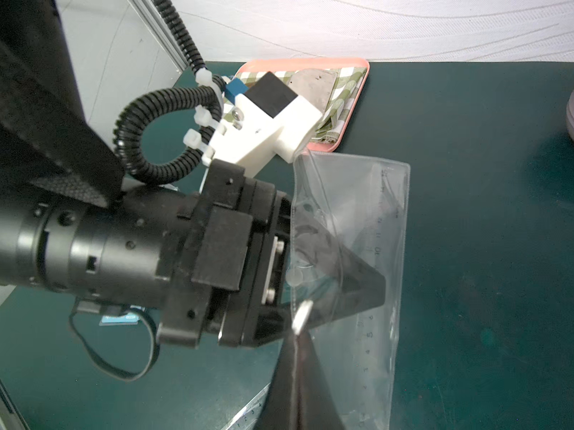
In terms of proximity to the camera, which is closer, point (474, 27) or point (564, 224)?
point (564, 224)

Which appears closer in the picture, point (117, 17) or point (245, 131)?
point (245, 131)

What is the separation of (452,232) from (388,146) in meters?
0.149

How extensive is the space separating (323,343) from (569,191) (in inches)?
13.73

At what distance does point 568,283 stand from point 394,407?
20.2 cm

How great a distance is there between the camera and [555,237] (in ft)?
0.806

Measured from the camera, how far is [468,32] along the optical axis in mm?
374

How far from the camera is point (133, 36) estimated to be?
60.0cm

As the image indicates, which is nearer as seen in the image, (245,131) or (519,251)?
(245,131)

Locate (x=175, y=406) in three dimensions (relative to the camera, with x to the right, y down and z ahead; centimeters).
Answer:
(-13.2, 21.3, 29.6)

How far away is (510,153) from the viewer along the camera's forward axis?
29.9 cm

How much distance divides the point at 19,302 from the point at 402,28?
84.6 cm

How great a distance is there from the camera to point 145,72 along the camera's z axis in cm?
63.8

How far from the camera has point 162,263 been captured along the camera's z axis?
0.104 metres

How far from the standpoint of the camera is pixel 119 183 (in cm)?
10.6

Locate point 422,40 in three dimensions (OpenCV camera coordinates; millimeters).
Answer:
(239, -288, 413)

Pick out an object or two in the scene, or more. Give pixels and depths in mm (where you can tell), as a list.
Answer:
- mat (500,242): 260 mm
- snap (302,316)

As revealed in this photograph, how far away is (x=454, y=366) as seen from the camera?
0.229 metres
